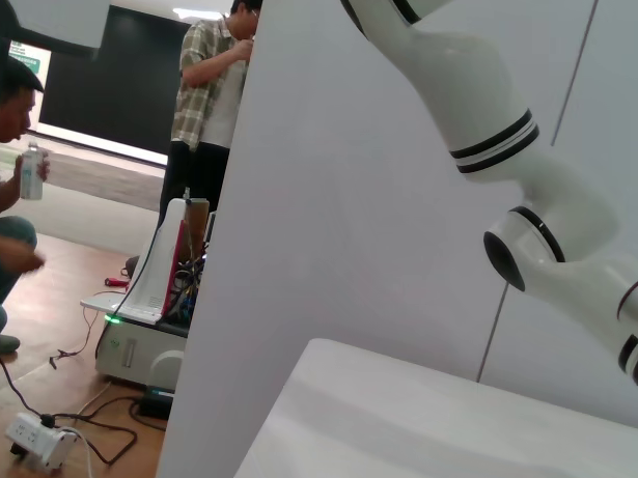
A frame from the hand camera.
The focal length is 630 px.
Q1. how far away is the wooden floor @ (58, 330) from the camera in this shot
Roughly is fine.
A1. 2.16 m.

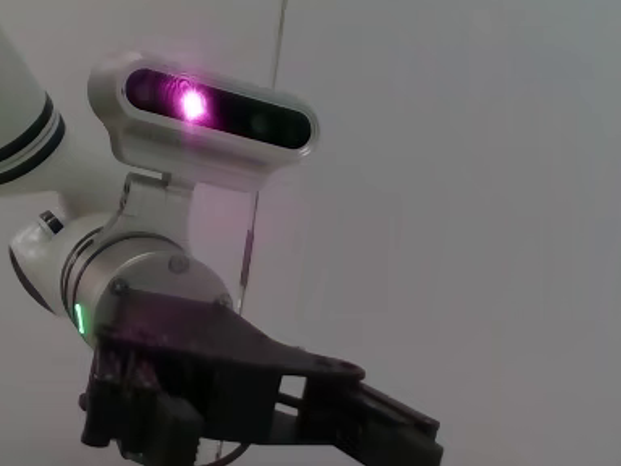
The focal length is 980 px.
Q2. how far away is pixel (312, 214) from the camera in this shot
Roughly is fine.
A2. 0.74 m.

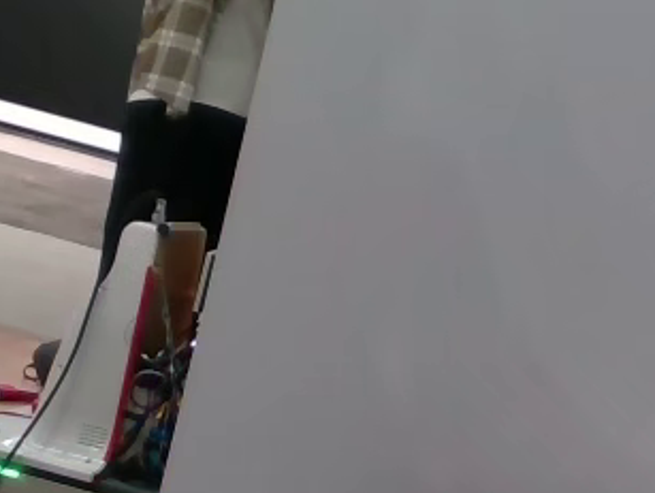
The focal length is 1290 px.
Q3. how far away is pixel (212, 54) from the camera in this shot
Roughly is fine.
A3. 2.25 m.

